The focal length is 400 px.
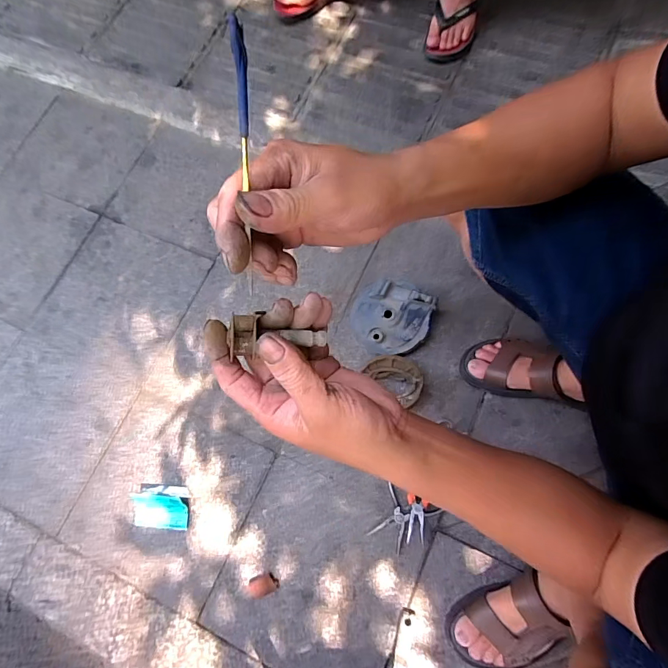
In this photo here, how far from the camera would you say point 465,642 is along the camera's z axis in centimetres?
56.3

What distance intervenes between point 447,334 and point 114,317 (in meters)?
0.67

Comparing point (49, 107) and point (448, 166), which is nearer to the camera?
point (448, 166)

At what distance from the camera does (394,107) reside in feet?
3.05

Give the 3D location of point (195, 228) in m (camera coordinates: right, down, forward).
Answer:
(-0.301, -0.226, 0.880)

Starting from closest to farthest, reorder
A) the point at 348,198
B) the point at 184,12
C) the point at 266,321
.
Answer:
the point at 348,198, the point at 266,321, the point at 184,12

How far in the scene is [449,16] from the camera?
0.93 meters

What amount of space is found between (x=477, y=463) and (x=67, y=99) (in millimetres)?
1212

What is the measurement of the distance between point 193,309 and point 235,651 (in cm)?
60.2

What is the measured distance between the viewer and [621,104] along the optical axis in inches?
12.61

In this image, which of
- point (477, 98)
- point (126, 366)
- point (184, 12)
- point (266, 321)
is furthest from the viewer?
point (184, 12)

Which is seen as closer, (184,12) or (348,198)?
(348,198)

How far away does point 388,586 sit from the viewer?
63.4 cm

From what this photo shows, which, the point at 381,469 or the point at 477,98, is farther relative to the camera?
the point at 477,98

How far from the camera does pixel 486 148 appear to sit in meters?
0.30

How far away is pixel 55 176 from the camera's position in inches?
37.23

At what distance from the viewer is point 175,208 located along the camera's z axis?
0.89 m

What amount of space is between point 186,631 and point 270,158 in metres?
0.74

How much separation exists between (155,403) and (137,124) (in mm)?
666

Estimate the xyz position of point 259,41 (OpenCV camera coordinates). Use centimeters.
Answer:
(-17.7, -69.2, 98.2)

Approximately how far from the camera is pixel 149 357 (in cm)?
79.9

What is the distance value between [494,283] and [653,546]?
0.922 ft

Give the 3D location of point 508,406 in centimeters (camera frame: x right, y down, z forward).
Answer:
(30.8, 12.9, 70.8)
